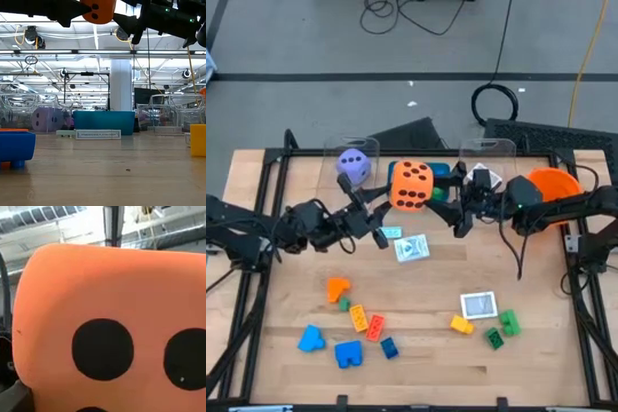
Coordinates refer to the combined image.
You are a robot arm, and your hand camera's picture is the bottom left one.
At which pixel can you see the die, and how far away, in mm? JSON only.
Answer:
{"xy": [142, 395], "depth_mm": 98}

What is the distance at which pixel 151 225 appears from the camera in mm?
4583

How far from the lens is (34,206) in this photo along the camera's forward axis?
3824 millimetres

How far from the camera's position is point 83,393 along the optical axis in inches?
3.85

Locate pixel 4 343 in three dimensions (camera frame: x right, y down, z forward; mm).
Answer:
(-64, 23, 230)

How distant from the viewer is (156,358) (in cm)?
9.8

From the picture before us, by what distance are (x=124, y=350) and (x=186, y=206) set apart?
4.730 metres

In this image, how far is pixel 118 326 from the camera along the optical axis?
99mm

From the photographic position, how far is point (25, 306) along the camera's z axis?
9.9 centimetres

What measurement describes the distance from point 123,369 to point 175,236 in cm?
510.8

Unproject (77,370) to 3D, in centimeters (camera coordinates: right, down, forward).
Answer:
(-0.7, 1.8, 9.8)

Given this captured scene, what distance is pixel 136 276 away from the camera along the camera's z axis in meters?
0.098

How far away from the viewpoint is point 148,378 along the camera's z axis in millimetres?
98

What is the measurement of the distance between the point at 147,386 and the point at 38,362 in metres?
0.031

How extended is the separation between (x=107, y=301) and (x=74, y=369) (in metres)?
0.021
